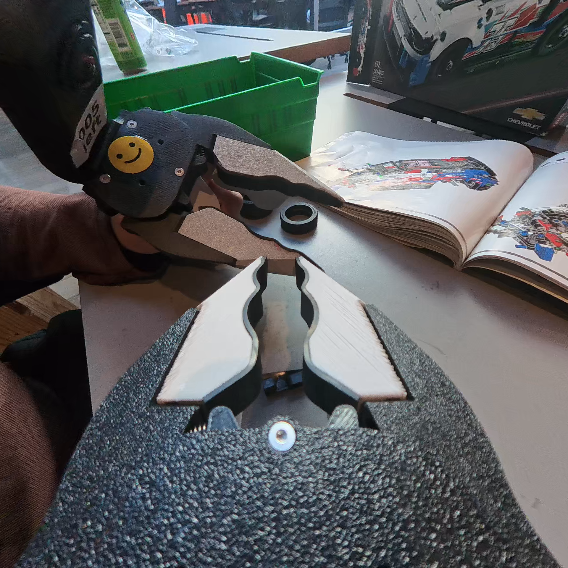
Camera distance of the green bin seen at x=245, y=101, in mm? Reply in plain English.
In this image, the depth of the green bin seen at x=245, y=101 is roughly 274 millimeters.

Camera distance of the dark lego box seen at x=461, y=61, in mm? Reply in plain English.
In this image, the depth of the dark lego box seen at x=461, y=61 is roughly 403 millimeters.

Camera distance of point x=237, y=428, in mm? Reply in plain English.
In this image, the depth of point x=237, y=428 is roughly 56 millimeters.

